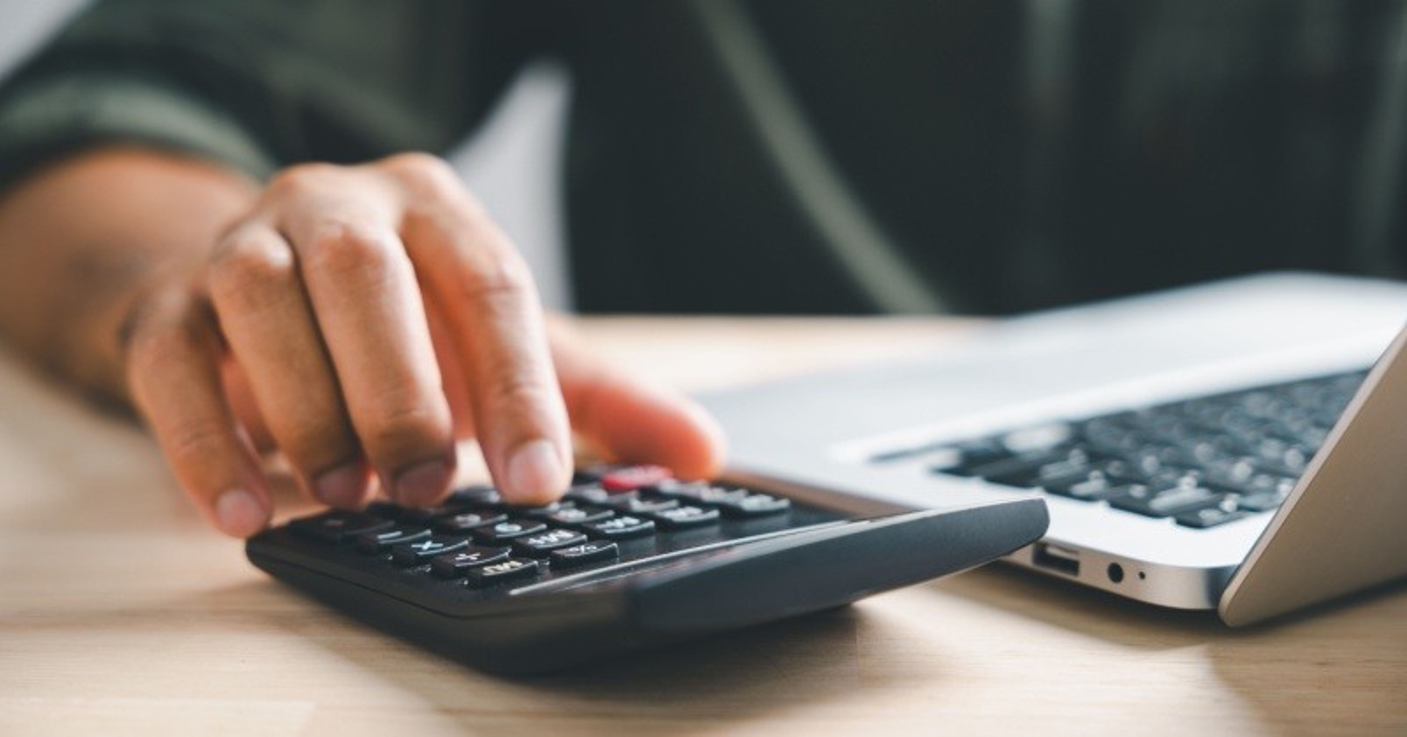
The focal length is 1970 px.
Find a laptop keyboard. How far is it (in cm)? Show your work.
Location: (1168, 452)
Edges: (876, 459), (1326, 435)
Size in pixels = sqrt((1326 - 876)^2 + (459 - 435)^2) = 451 px
Physical size: about 12.6 cm
Distance from the camera = focal length * physical size / size in pixels = 1970 * 12.6 / 451 = 55.0 cm
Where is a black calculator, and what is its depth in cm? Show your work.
Location: (619, 565)
Edges: (261, 565), (1042, 530)
Size in pixels = sqrt((1042 - 261)^2 + (565 - 530)^2) = 782 px
Physical size: about 18.0 cm
Distance from the camera = focal length * physical size / size in pixels = 1970 * 18.0 / 782 = 45.3 cm
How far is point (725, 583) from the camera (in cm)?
41.7
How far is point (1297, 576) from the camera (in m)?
0.453
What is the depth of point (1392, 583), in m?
0.486
